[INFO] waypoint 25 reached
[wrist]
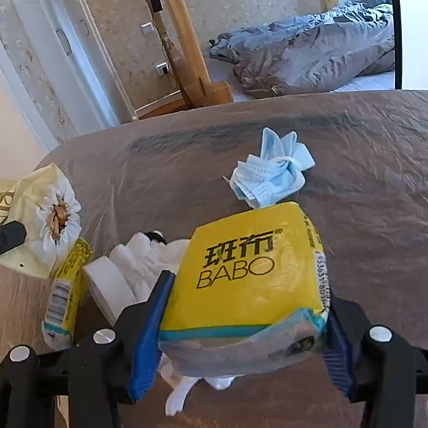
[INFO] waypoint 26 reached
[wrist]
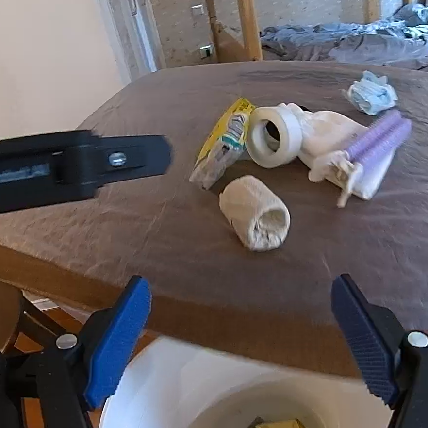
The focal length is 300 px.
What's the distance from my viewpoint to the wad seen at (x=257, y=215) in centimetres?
18.0 cm

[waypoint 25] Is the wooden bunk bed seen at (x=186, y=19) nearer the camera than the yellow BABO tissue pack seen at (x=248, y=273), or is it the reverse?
the yellow BABO tissue pack

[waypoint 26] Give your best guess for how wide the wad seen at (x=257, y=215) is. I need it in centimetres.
3.6 cm

